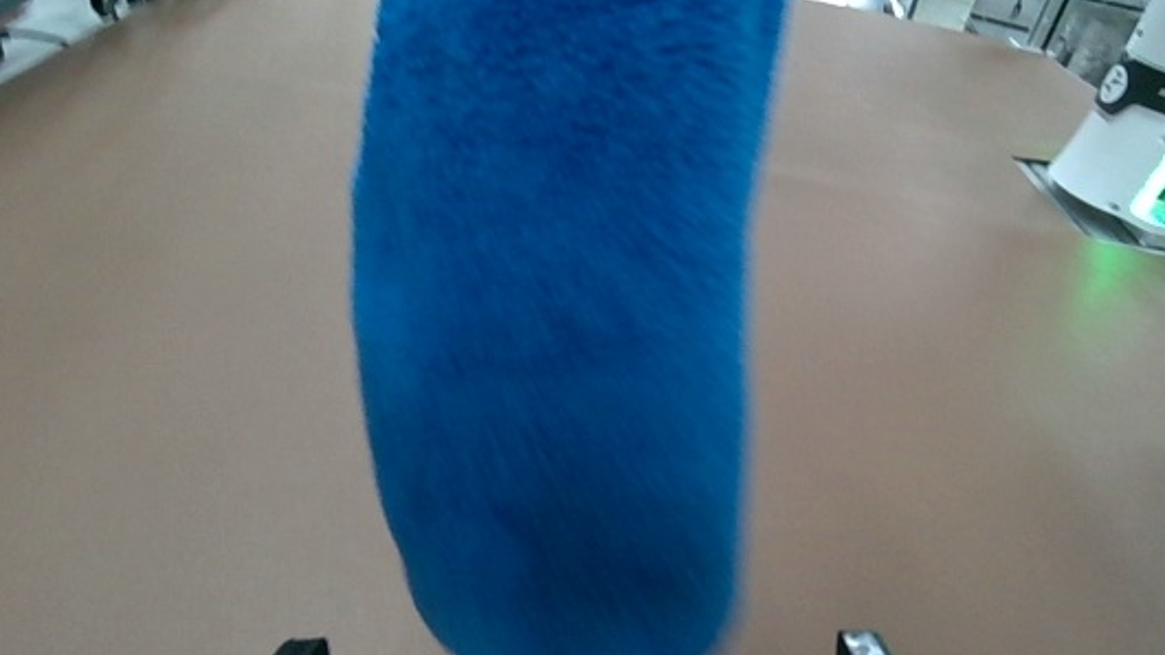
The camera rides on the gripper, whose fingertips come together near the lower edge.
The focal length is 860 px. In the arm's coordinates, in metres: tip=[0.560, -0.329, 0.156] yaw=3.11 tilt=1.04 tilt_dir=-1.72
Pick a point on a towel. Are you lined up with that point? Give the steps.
Towel: at (570, 234)
Going straight down, the gripper lands at: (588, 652)
Error right in the picture ~ -0.015 m
Error up in the picture ~ 0.024 m
Picture right, in the arm's axes = (cos(yaw), sin(yaw)) = (cos(3.11), sin(3.11)) = (-1.000, 0.032)
Picture up, in the arm's axes = (-sin(yaw), cos(yaw)) = (-0.032, -1.000)
Move = error right * picture right + error up * picture up = -0.015 * (-1.000, 0.032) + 0.024 * (-0.032, -1.000) = (0.014, -0.024) m
New position = tip + move = (0.560, -0.329) + (0.014, -0.024) = (0.574, -0.353) m
Distance to move = sqrt(0.014**2 + (-0.024)**2) = 0.028 m
Lined up (within 0.02 m)? 0.028 >= 0.02, so no
